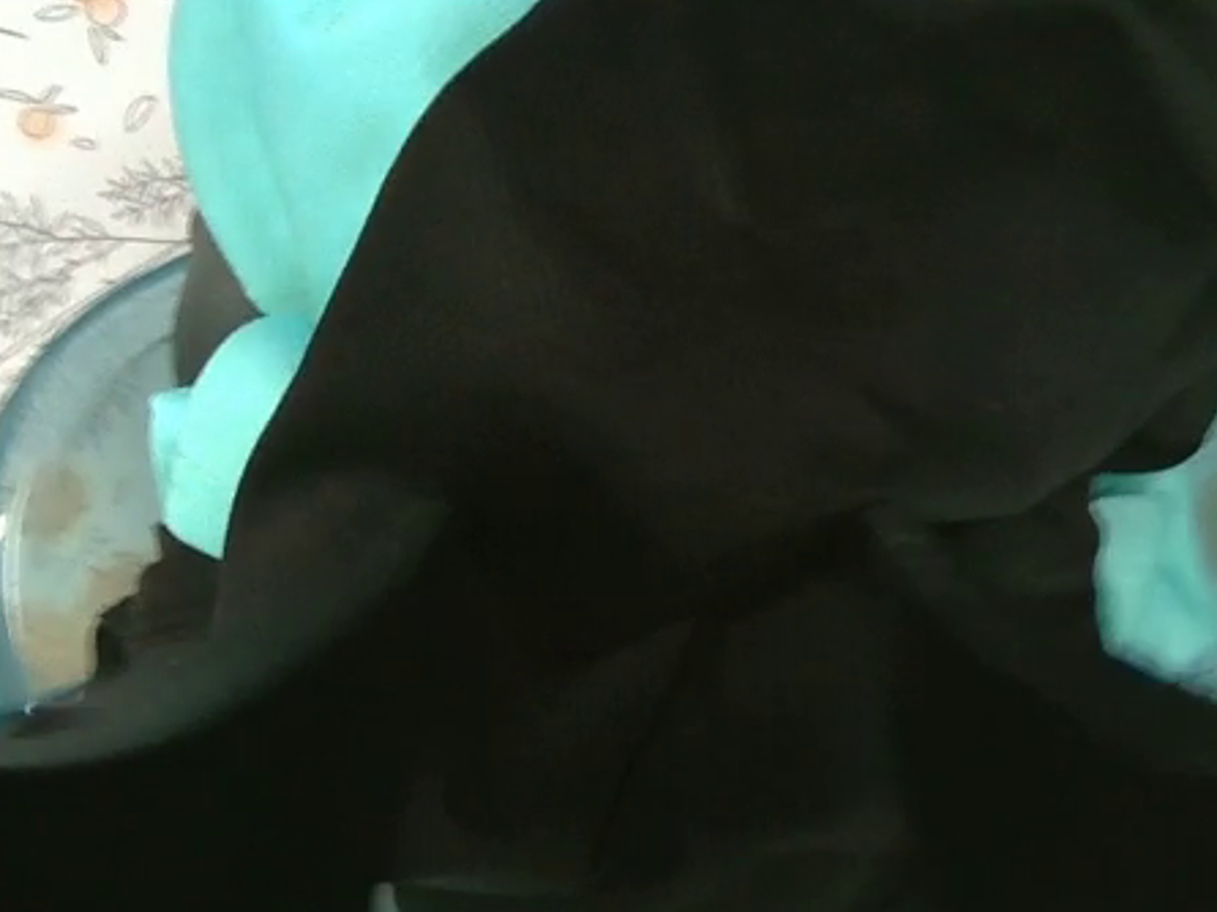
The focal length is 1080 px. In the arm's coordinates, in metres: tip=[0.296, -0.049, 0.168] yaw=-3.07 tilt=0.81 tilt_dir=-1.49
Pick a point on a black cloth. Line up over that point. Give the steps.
Black cloth: pixel (751, 378)
Where the gripper would land: (654, 527)
Gap right in the picture: about 0.013 m
Gap up in the picture: about 0.020 m
Picture right, in the arm's axes = (cos(yaw), sin(yaw)) = (cos(-3.07), sin(-3.07)) = (-0.997, -0.072)
Picture up, in the arm's axes = (-sin(yaw), cos(yaw)) = (0.072, -0.997)
Move = gap right * picture right + gap up * picture up = 0.013 * (-0.997, -0.072) + 0.020 * (0.072, -0.997) = (-0.012, -0.021) m
Target = tip + move = (0.296, -0.049) + (-0.012, -0.021) = (0.284, -0.070) m
Length of the move = sqrt((-0.012)^2 + (-0.021)^2) = 0.024 m
Already lined up (within 0.02 m)? 0.024 >= 0.02, so no
